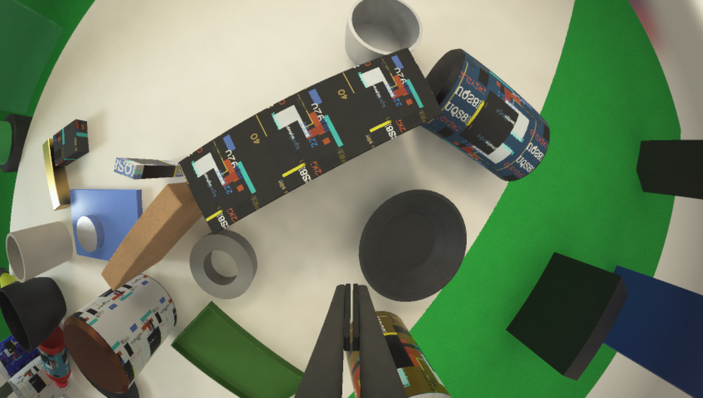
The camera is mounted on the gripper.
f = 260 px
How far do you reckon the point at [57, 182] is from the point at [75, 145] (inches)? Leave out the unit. 2.3
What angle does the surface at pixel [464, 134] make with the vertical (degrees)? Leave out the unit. 27
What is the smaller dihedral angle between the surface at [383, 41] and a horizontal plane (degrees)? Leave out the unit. 0
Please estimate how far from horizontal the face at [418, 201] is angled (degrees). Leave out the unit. 49
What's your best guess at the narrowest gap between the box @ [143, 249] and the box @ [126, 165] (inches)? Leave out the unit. 0.9
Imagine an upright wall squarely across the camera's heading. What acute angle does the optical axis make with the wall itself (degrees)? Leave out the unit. 10
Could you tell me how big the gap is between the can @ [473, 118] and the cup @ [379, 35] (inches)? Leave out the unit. 1.0
